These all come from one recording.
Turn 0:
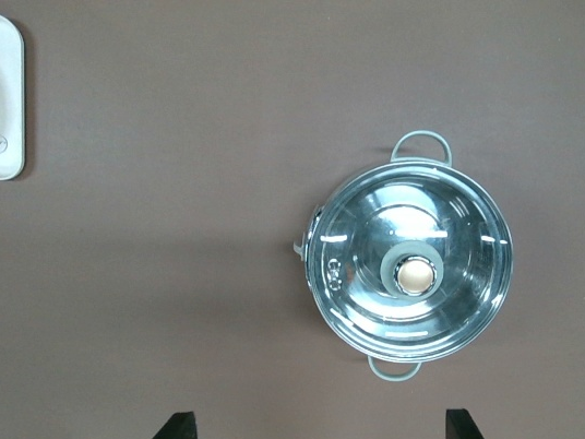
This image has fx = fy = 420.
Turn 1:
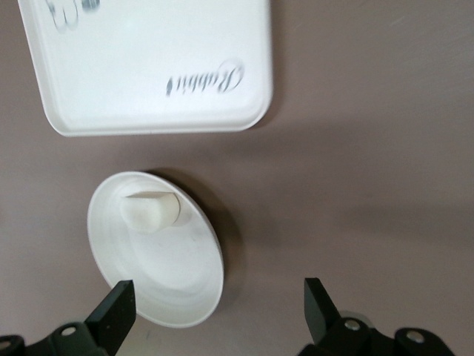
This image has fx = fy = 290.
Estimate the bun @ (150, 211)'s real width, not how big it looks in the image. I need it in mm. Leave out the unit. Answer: 44
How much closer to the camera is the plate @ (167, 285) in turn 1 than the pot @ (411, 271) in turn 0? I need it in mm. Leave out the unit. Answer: 78
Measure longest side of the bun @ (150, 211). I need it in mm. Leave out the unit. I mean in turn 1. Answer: 63
